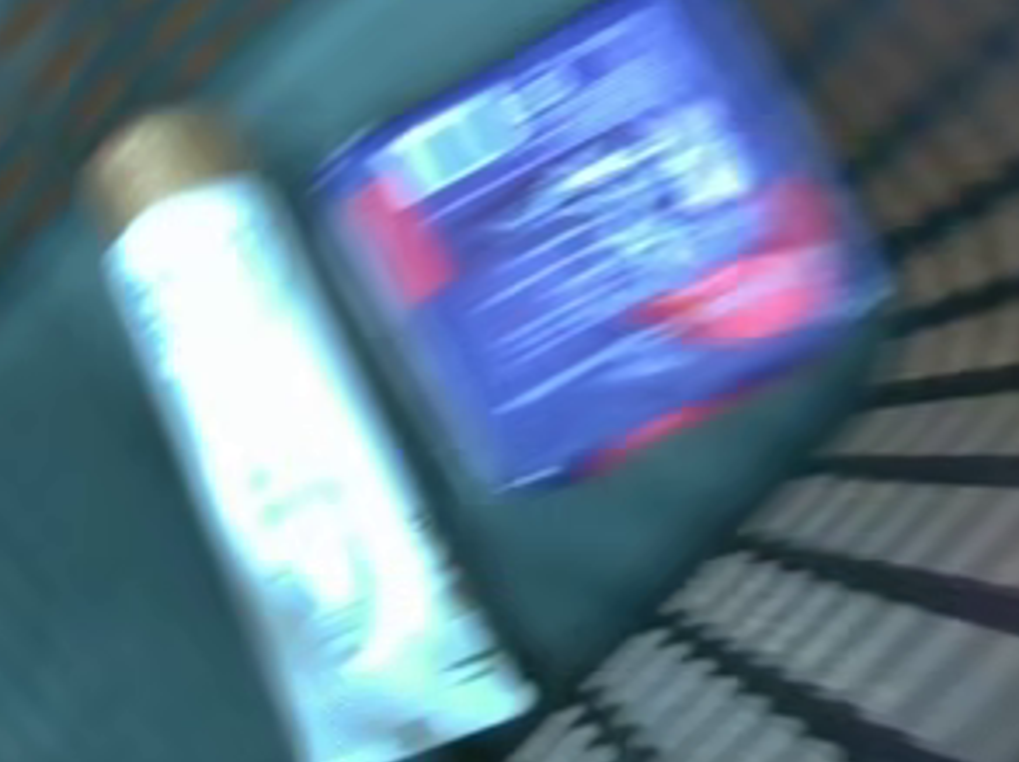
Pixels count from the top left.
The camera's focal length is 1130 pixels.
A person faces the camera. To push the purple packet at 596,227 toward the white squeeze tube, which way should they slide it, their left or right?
Right.
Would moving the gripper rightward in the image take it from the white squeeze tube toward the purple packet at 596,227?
Yes.
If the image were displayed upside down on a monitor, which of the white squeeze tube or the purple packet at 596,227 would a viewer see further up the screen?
The white squeeze tube.
